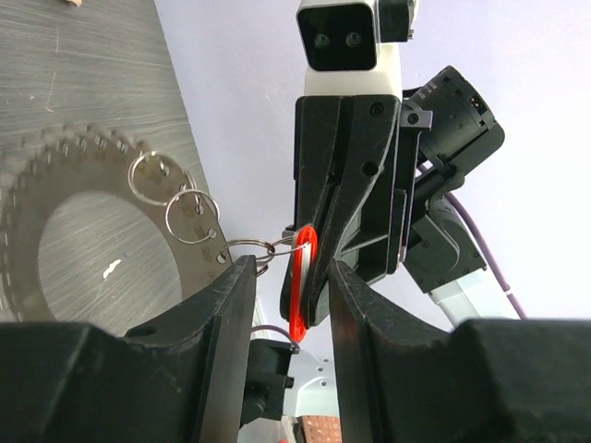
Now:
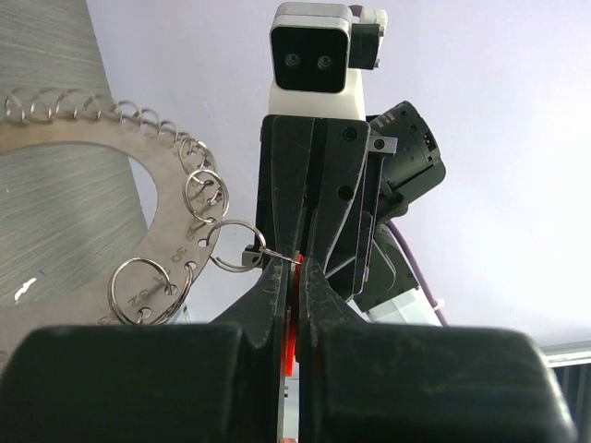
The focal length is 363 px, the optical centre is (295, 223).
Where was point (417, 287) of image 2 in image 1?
[485, 268]
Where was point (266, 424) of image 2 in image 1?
on the gripper
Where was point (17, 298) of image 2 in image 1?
[105, 277]
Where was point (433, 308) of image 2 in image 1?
[505, 292]
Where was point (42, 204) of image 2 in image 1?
[123, 195]
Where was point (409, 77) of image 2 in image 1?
[478, 47]
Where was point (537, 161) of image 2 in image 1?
out of view
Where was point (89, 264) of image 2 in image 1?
[165, 249]
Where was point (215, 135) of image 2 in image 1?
[277, 125]
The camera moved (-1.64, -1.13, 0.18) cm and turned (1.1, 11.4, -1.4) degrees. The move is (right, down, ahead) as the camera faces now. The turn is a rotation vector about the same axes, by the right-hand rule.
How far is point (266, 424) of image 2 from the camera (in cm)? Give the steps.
Same point in image 1: it moves with the camera, so can't triangulate
Depth by eye ≈ 6.5 cm
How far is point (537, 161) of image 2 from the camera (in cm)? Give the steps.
Same point in image 1: out of view, so can't triangulate
Depth by eye ≈ 63.6 cm
